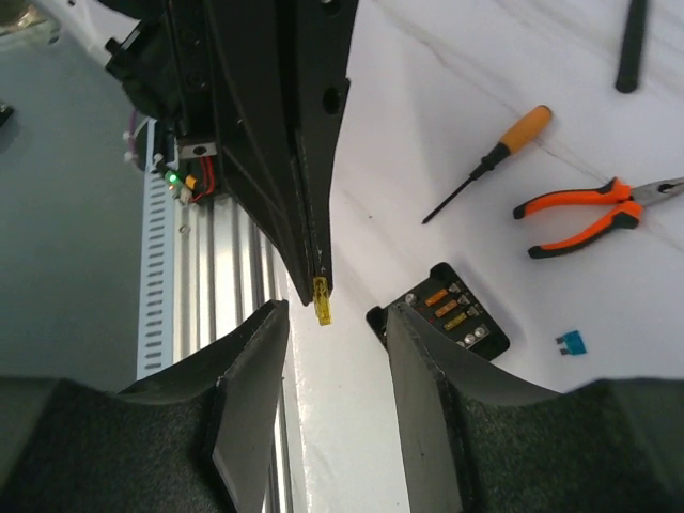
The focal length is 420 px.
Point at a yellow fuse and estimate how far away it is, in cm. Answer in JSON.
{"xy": [322, 296], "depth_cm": 17.6}
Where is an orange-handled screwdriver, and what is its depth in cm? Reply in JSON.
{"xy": [530, 125], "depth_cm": 39.0}
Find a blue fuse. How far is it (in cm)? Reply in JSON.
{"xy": [573, 342], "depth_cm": 33.7}
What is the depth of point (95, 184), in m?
0.518
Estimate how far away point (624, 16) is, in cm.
42.8
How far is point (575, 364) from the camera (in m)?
0.333
